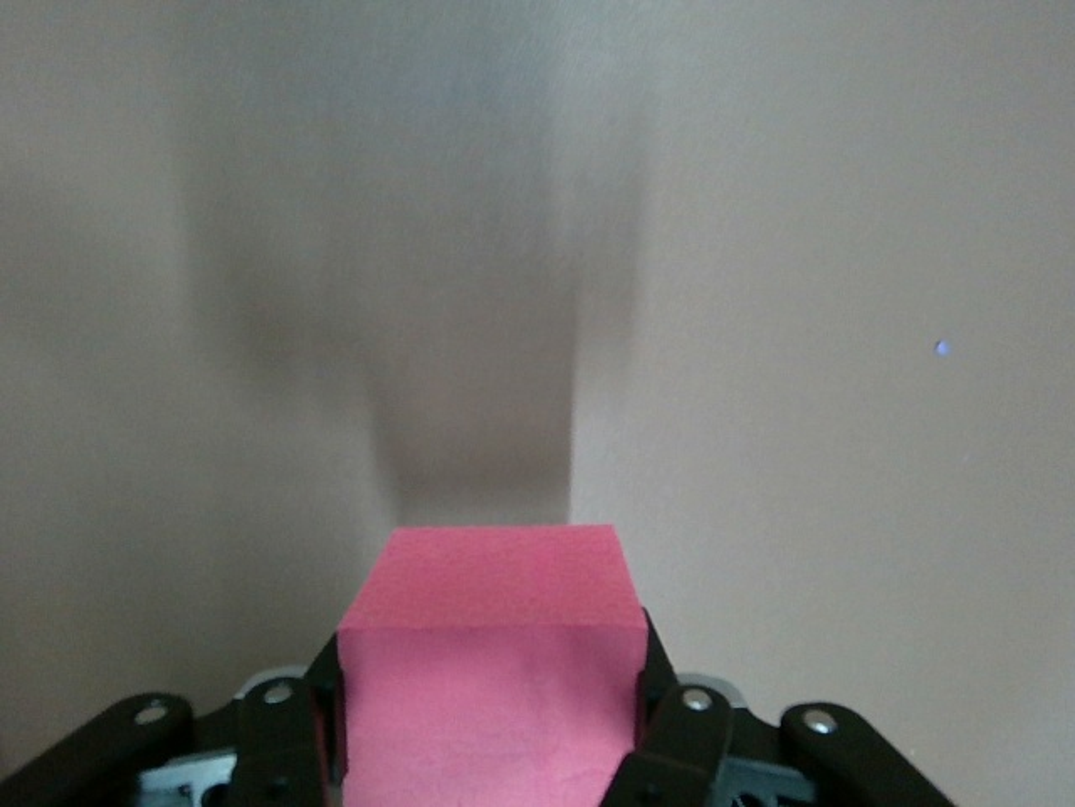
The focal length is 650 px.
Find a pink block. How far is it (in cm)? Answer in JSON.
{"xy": [494, 639], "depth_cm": 12.4}
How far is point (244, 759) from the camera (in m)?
0.090
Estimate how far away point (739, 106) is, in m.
0.213
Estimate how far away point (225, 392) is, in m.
0.220
